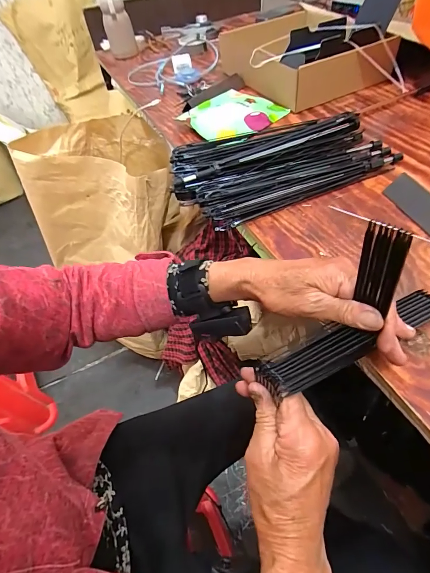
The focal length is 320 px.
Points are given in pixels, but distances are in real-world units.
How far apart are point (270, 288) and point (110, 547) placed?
0.32 m

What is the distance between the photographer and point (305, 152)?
524mm

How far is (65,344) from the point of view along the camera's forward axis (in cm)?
34.7

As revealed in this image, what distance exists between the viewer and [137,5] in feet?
3.90

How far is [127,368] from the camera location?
1.24 m

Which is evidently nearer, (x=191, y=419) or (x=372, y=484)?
(x=191, y=419)

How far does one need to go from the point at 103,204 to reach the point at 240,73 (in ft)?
1.54

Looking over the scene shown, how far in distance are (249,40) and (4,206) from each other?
1975 millimetres

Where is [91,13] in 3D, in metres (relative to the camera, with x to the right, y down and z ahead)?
(-0.412, -0.916, 1.129)

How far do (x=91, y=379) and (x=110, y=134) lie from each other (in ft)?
2.82

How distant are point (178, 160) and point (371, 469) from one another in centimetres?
95.6

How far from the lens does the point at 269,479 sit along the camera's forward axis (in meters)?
0.23

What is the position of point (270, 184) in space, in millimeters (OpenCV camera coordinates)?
(86, -154, 488)

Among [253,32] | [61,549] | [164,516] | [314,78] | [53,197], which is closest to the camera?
[61,549]

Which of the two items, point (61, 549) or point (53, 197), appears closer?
point (61, 549)

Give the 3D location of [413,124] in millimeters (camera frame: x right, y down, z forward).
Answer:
(385, -313, 609)

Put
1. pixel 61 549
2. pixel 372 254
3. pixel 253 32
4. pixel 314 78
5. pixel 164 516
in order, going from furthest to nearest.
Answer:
1. pixel 253 32
2. pixel 314 78
3. pixel 164 516
4. pixel 61 549
5. pixel 372 254

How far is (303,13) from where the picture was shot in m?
0.91

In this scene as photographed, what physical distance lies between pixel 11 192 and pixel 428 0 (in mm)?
2390

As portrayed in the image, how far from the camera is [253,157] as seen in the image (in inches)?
20.18

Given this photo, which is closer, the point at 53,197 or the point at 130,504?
the point at 130,504

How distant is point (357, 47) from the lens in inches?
26.52

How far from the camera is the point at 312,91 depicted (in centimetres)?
73.9
